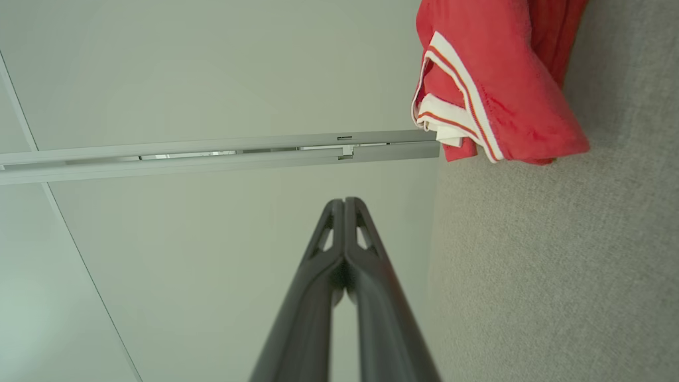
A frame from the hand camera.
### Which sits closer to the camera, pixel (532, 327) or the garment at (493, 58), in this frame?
the garment at (493, 58)

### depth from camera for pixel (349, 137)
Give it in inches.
19.2 in

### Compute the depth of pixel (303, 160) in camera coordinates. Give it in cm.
49.8 cm

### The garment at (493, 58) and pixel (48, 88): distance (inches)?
22.1 in

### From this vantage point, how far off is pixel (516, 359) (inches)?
9.0 in

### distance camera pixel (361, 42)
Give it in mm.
434 mm

